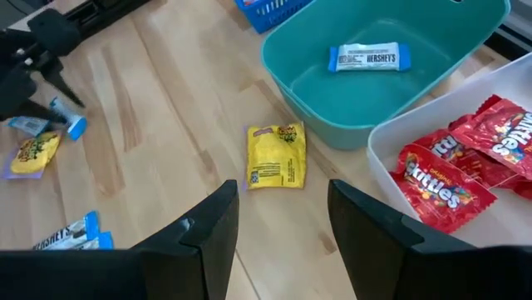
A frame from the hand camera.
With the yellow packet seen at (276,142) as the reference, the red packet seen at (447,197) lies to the right in the picture.
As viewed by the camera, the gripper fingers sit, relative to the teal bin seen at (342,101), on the left.
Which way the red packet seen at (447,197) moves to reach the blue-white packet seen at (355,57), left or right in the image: left.
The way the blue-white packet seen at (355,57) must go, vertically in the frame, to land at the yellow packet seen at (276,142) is down.
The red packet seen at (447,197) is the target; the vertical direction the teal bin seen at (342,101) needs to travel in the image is down.
